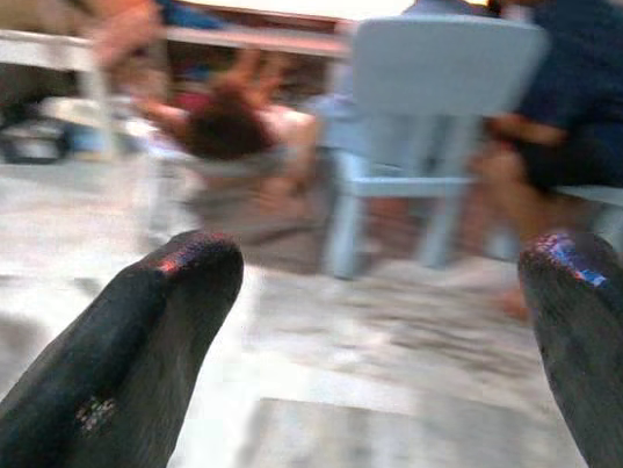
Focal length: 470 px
Q1. What's the z-distance of the spot at [526, 56] from the camera?
(1) 1370 mm
(2) 845 mm
A1. 2

Q2. Order the spot at [319, 423] and the spot at [565, 402] by distance to the camera: which is closest?
(1) the spot at [565, 402]
(2) the spot at [319, 423]
A2. 1

Q3. Judging by depth only, is the spot at [288, 350] nearer to the viewer than the spot at [246, 462]?
(1) Yes
(2) No
A3. 2

Q4. Could you estimate how far the spot at [459, 58] is from the camera?
(1) 99 mm
(2) 413 mm
(3) 844 mm
(4) 202 mm
A4. 3

Q5. Please tell me the depth of the spot at [421, 387] as seen from the camera.
(1) 588 mm
(2) 951 mm
A5. 2

